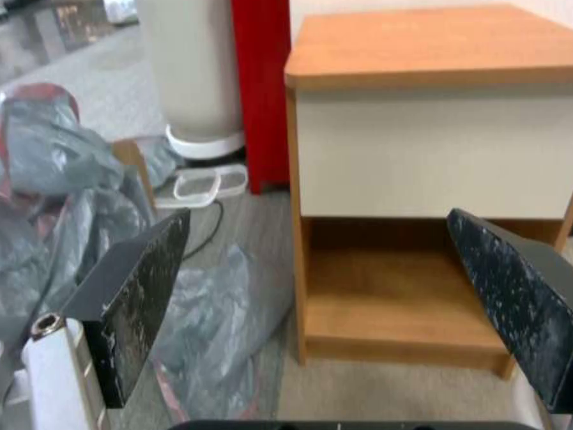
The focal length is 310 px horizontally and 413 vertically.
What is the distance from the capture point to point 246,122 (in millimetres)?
939

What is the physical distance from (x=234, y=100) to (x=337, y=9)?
498 mm

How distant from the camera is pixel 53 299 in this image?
1.888 ft

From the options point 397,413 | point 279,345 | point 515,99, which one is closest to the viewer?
point 515,99

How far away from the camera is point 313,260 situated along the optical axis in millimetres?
708

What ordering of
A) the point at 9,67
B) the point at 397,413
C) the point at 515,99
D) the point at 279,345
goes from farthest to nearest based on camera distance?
the point at 9,67
the point at 279,345
the point at 397,413
the point at 515,99

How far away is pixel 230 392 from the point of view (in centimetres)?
55.2

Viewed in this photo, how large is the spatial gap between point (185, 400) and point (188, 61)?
742 mm

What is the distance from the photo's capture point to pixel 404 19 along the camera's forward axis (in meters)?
0.552

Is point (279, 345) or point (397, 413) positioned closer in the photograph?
point (397, 413)

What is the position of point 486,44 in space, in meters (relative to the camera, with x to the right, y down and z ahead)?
(0.261, -0.167, 0.397)

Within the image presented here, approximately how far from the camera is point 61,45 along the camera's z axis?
3034 millimetres

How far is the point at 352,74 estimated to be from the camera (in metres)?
0.355

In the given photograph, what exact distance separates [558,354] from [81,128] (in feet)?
2.704

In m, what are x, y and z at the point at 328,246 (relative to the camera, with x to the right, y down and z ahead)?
(0.099, 0.055, 0.733)

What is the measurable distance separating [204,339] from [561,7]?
0.851 m

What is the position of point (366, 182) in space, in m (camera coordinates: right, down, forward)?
(0.110, -0.034, 0.428)

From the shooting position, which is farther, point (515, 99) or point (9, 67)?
point (9, 67)

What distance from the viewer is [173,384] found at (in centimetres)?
55.4

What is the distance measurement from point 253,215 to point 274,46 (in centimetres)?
37.0

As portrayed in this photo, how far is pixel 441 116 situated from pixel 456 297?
35.2cm

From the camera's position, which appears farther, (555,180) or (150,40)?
(150,40)

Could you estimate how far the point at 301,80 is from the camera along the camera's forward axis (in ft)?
1.205
